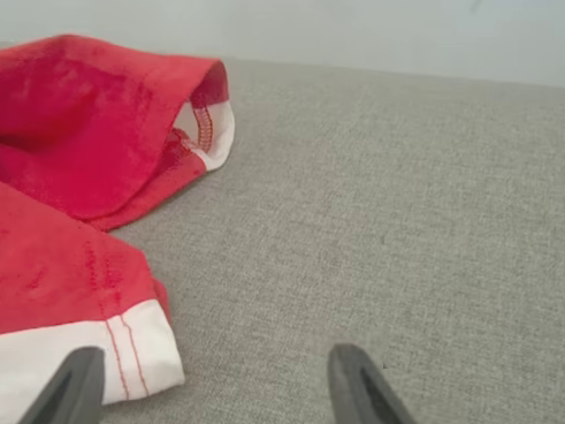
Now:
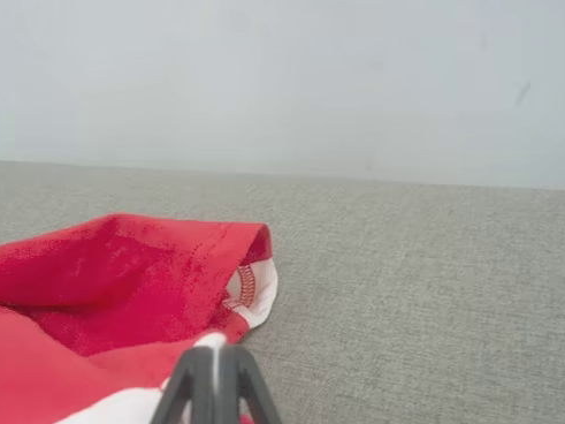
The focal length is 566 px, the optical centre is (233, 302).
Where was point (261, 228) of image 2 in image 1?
[216, 63]
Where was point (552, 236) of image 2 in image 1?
[497, 109]
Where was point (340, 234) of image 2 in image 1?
[297, 100]
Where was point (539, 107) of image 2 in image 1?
[493, 12]
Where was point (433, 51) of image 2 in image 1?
out of view
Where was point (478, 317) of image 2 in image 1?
[424, 164]
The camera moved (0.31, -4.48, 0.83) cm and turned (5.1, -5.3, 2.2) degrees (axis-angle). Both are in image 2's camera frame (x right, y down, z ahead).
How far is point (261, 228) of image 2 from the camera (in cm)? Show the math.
In image 1: (216, 63)
Lens distortion: small
Corrected for the turn = (216, 63) rotated by (-5.1, 5.3, -2.2) degrees = (260, 120)
Parallax in y = 120 - 228 = -108 px
Pixels from centre = 120 - 302 = -182 px
Depth = (focal length * move down - pixels from centre * move ahead) / parallax = (566 * (-4.48) - (-182) * 0.83) / (-108) = (-2535.68 - (-151.06)) / (-108) = -2384.62 / (-108) = 22.1 cm
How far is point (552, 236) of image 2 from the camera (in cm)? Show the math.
In image 1: (497, 109)
Lens distortion: small
Corrected for the turn = (497, 109) rotated by (-5.1, 5.3, -2.2) degrees = (548, 145)
Parallax in y = 145 - 236 = -91 px
Pixels from centre = 145 - 302 = -157 px
Depth = (focal length * move down - pixels from centre * move ahead) / parallax = (566 * (-4.48) - (-157) * 0.83) / (-91) = (-2535.68 - (-130.31)) / (-91) = -2405.37 / (-91) = 26.4 cm
